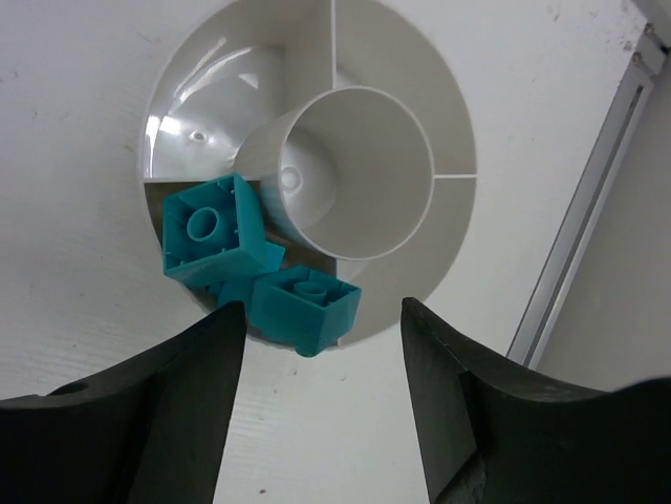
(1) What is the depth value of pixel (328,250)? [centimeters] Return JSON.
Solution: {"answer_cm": 15.2}
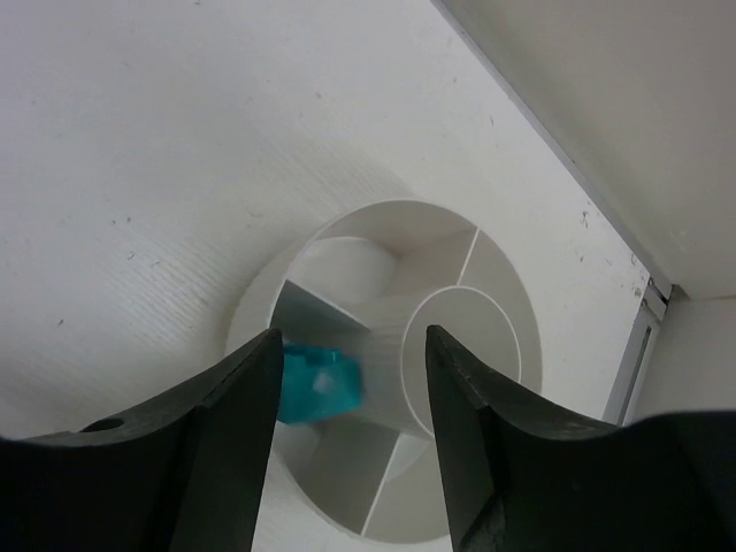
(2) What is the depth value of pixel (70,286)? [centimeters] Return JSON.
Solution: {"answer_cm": 21.7}
